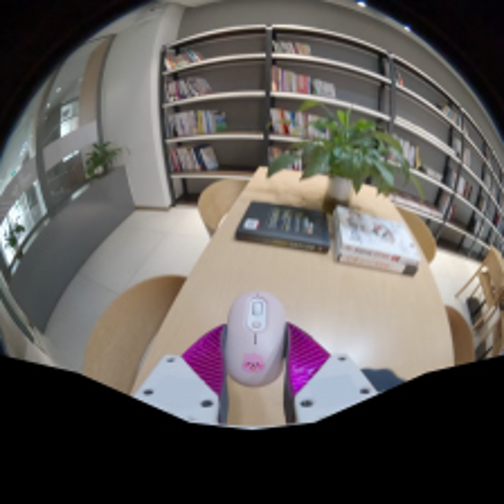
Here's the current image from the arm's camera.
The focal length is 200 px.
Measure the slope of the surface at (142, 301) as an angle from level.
70 deg
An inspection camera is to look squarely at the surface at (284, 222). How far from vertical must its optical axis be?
1 deg
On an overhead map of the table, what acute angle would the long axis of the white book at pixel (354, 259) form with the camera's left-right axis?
14 deg
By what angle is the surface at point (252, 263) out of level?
0 deg
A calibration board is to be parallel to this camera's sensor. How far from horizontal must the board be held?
48 deg
